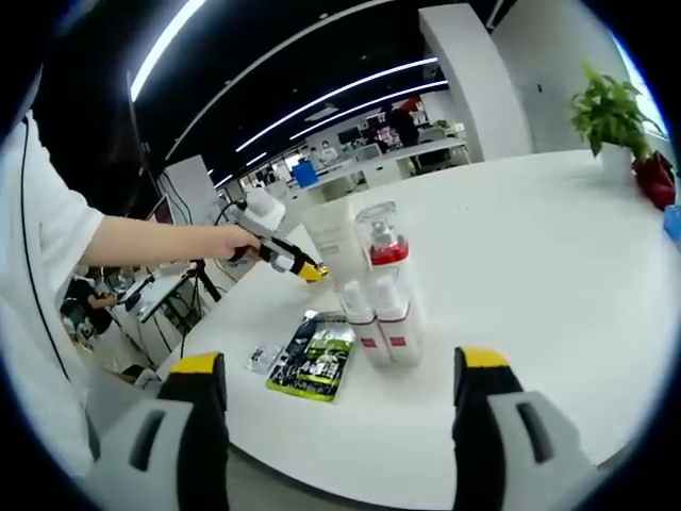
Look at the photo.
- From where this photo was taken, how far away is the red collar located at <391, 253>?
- The picture puts the red collar located at <391, 253> at a depth of 0.204 metres.
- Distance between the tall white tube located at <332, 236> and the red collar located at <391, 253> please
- The 3D distance between the tall white tube located at <332, 236> and the red collar located at <391, 253> comes to 0.059 metres.
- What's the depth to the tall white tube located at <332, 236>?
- The camera is separated from the tall white tube located at <332, 236> by 0.220 metres.
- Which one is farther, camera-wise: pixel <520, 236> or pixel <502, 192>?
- Comparing pixel <502, 192> and pixel <520, 236>, the more distant object is pixel <502, 192>.
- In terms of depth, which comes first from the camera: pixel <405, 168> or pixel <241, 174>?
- Depth-wise, of pixel <405, 168> and pixel <241, 174>, the nearer is pixel <405, 168>.
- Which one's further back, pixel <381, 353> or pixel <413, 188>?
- For pixel <381, 353> versus pixel <413, 188>, the deeper object is pixel <413, 188>.
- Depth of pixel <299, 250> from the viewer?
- Pixel <299, 250> lies at roughly 0.460 metres from the camera.
